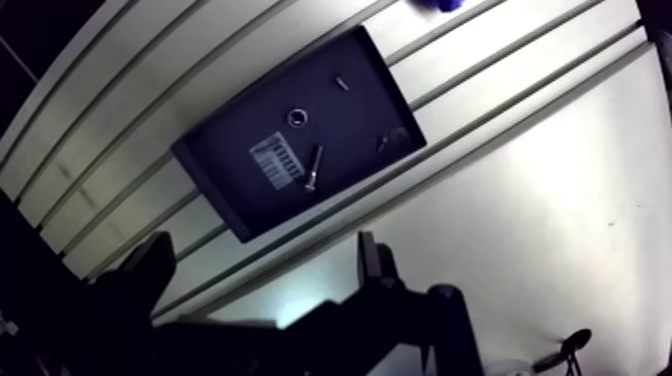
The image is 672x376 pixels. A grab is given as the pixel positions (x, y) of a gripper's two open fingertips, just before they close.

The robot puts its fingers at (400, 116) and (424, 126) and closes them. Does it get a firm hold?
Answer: No

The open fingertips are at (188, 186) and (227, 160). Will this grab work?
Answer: Yes

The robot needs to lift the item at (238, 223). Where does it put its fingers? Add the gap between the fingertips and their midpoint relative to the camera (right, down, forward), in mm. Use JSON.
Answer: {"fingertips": [[254, 71], [269, 93]], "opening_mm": 25, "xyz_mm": [-64, -106, 335]}

